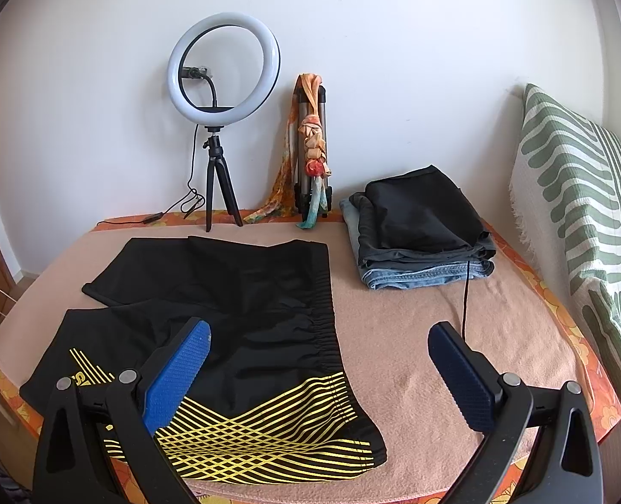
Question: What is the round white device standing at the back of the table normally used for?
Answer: Lighting for photos or videos

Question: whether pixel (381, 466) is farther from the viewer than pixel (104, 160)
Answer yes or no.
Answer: no

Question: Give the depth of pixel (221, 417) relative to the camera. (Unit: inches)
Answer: about 9 inches

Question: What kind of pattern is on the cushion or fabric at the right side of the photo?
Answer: Wavy green and white stripes

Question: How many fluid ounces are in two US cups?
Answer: Two US cups hold 16 US fluid ounces.

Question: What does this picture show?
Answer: Two gripper jaws with blue pads reach over a cloth-covered table holding a pair of black and yellow shorts, a stack of folded clothes, a ring light and a folded stand with a colourful scarf on it.

